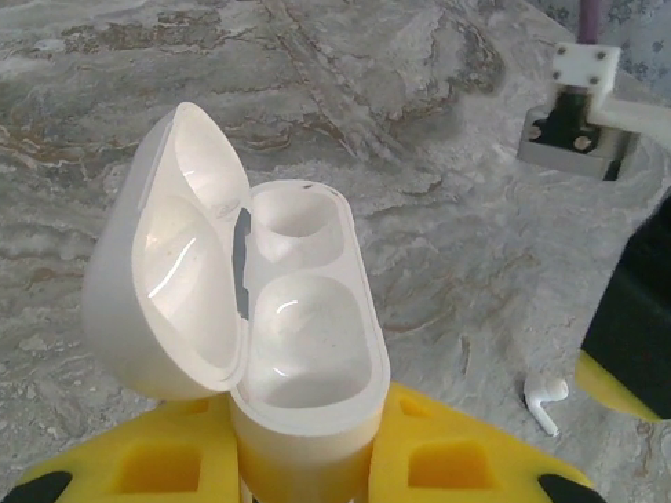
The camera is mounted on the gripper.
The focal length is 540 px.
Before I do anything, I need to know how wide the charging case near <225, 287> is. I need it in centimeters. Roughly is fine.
4 cm, roughly.

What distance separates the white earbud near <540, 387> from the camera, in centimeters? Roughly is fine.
The depth is 30 cm.

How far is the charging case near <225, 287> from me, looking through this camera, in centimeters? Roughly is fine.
Depth: 7 cm.

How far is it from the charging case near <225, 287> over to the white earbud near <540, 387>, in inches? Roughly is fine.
I get 11 in.

